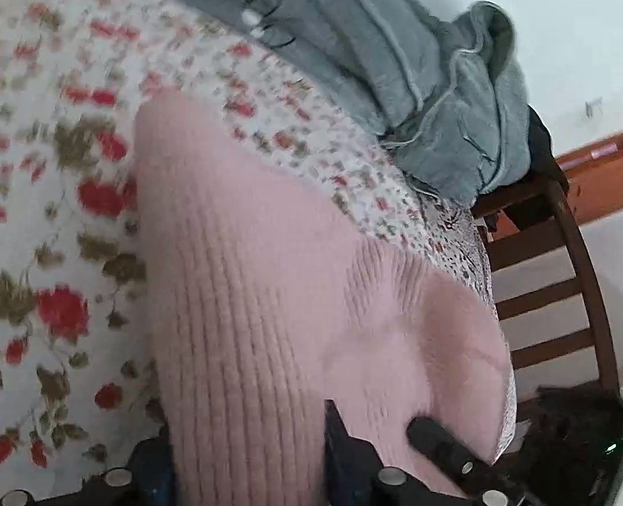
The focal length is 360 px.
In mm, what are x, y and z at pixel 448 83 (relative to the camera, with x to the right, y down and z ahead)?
(227, -279, 502)

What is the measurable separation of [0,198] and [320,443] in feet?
0.474

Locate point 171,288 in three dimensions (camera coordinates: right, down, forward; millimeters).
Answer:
(-41, 10, 99)

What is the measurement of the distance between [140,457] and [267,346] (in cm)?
4.7

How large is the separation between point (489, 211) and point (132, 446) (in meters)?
0.885

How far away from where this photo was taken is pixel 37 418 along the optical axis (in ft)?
0.252

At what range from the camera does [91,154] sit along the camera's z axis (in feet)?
0.473

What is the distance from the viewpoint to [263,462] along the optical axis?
0.257ft

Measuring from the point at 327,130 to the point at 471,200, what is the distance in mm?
331

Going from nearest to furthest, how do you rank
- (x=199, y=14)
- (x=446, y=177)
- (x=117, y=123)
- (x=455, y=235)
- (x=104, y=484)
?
(x=104, y=484), (x=117, y=123), (x=199, y=14), (x=446, y=177), (x=455, y=235)

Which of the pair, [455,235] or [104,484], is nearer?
[104,484]

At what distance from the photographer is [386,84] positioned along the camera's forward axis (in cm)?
45.9

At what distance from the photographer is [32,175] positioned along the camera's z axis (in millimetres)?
113

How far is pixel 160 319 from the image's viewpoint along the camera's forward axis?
0.315 feet

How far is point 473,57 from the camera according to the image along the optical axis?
1.675 ft

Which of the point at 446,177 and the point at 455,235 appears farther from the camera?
the point at 455,235

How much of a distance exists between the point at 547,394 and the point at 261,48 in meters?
0.438

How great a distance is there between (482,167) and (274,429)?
615 mm

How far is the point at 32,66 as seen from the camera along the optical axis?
133 mm

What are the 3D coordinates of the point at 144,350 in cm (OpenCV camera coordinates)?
(-6.2, 3.5, 12.0)

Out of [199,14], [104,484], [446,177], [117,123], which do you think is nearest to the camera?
[104,484]

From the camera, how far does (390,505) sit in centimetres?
6.6

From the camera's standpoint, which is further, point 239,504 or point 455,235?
point 455,235
